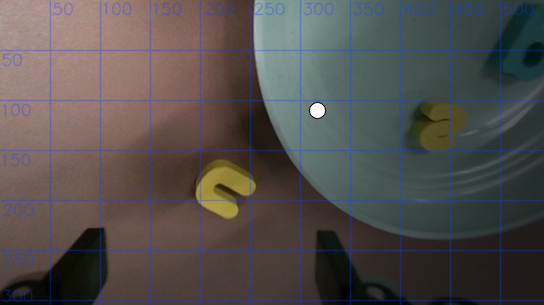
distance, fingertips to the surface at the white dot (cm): 7
